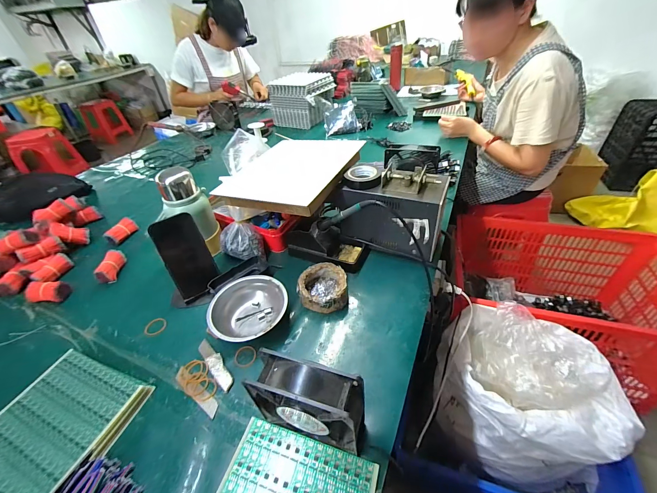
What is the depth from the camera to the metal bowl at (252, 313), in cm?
47.3
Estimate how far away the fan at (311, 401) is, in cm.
32.7
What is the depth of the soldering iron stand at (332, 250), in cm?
57.2
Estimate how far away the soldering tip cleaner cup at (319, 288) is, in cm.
50.3
